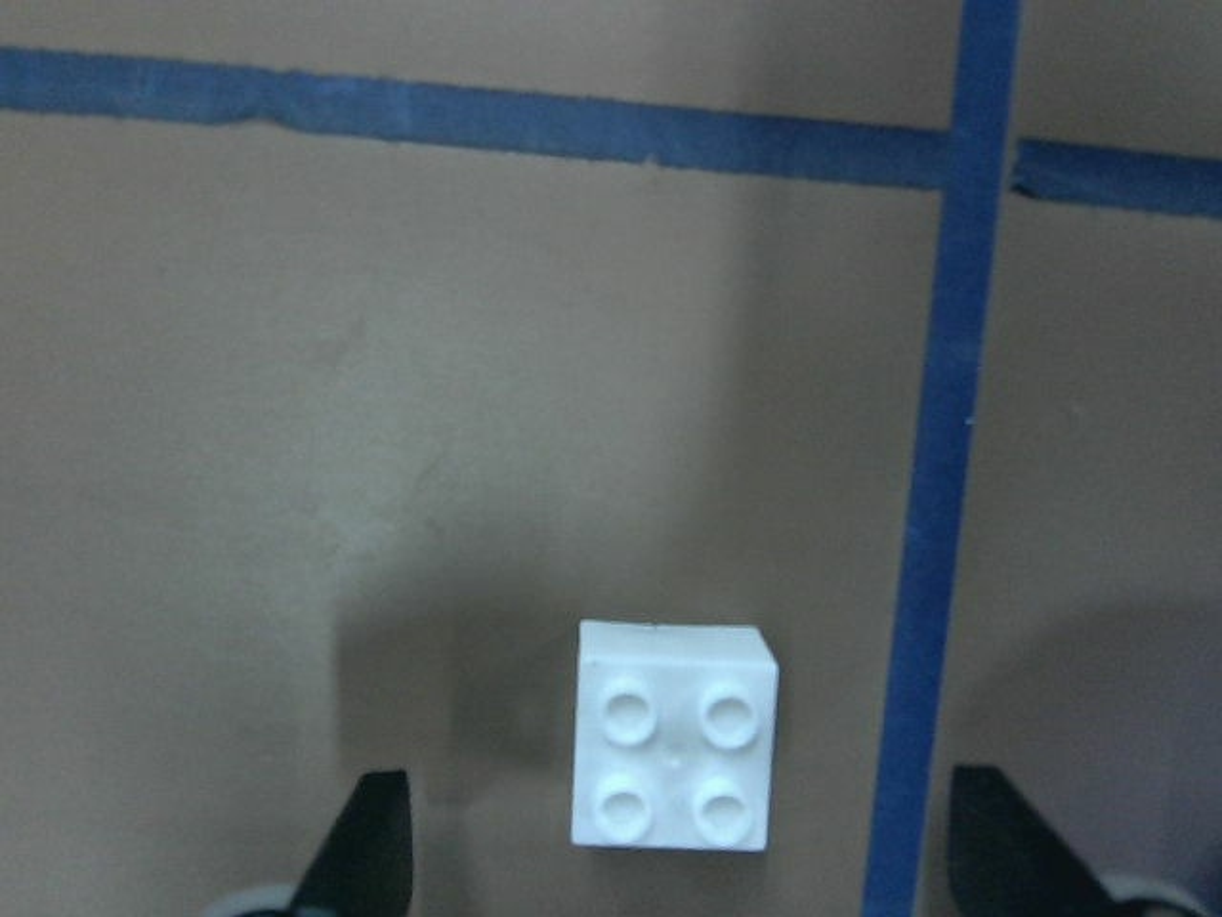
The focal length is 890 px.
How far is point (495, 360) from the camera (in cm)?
15.7
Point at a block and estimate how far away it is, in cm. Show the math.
Position in the image: (676, 702)
Edge pixels: (670, 847), (679, 627)
Apparent size = √((679 - 670)² + (847 - 627)²) = 220 px
Actual size ≈ 3.6 cm
Distance = focal length · actual size / apparent size = 890 · 3.6 / 220 = 14.6 cm
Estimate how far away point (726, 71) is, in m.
0.152
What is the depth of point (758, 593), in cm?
16.3
